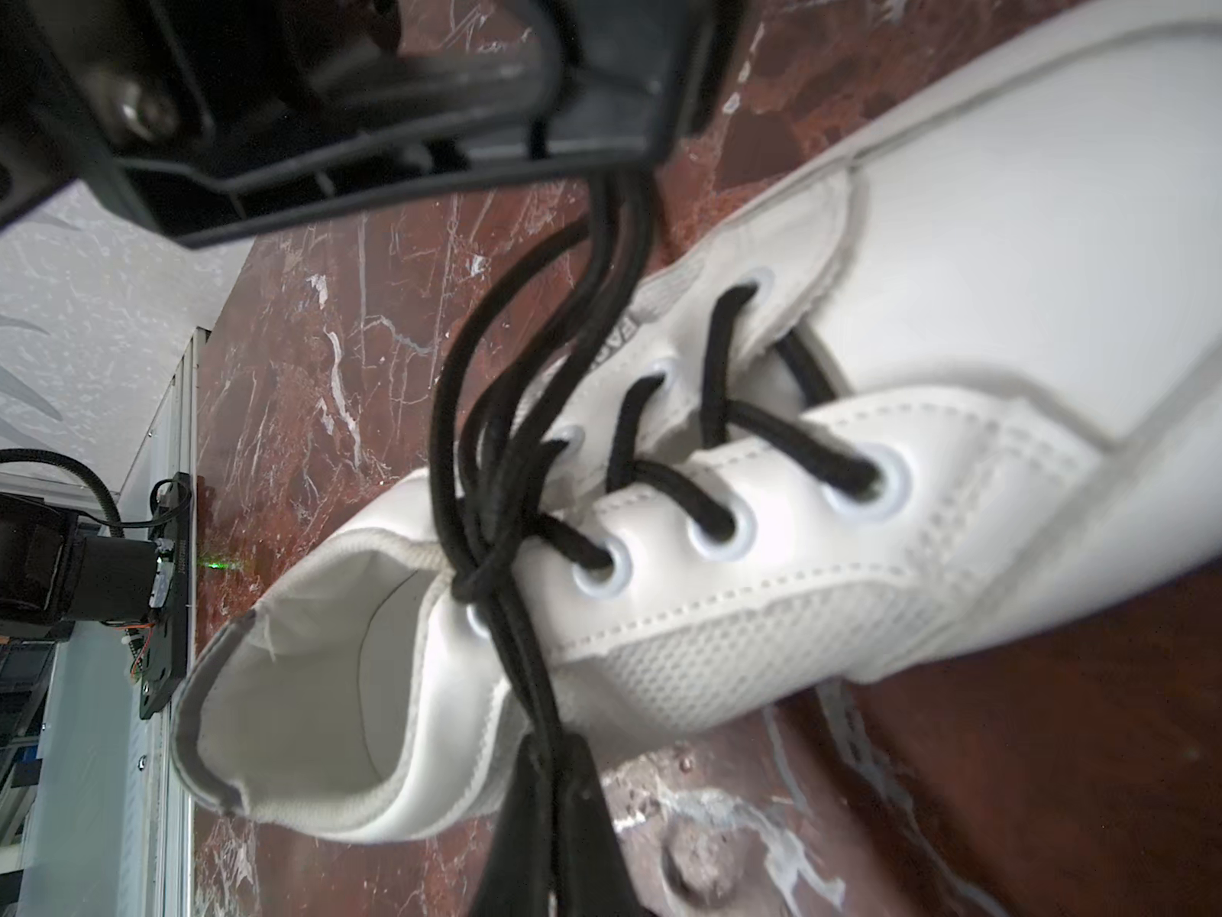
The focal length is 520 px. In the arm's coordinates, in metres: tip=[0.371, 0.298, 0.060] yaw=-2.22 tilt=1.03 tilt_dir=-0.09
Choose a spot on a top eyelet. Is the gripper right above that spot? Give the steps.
Top eyelet: pixel (480, 623)
Where the gripper would land: (541, 757)
Gap right in the picture ≈ 0.007 m (as if seen from straight overhead; perspective puts the point's pixel left of the landing spot)
Gap up in the picture ≈ 0.020 m
Picture right, in the arm's axes = (cos(yaw), sin(yaw)) = (cos(-2.22), sin(-2.22)) = (-0.605, -0.797)
Picture up, in the arm's axes = (-sin(yaw), cos(yaw)) = (0.797, -0.605)
Move = gap right × picture right + gap up × picture up = 0.007 × (-0.605, -0.797) + 0.020 × (0.797, -0.605) = (0.012, -0.018) m
Goal = tip + move = (0.371, 0.298) + (0.012, -0.018) = (0.383, 0.280) m
Distance to move = √(0.012² + (-0.018)²) = 0.022 m
Lined up (within 0.02 m)? 0.022 ≥ 0.02, so no
